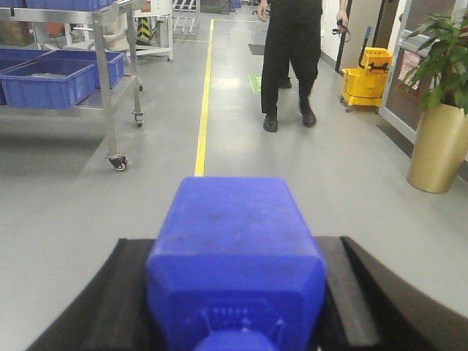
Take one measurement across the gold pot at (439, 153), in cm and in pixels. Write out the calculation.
Actual size ≈ 49.2 cm
Opposite edges: (431, 192), (450, 105)
Apparent size = √((450 − 431)² + (192 − 105)²) = 89 px
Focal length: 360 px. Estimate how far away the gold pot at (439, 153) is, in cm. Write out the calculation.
Distance from the camera = focal length × actual size / apparent size = 360 × 49.2 / 89 = 199.0 cm
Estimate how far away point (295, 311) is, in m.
0.076
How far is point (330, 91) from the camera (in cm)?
358.5
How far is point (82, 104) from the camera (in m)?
1.948
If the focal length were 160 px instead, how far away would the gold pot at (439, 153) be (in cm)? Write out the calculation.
Distance from the camera = focal length × actual size / apparent size = 160 × 49.2 / 89 = 88.4 cm
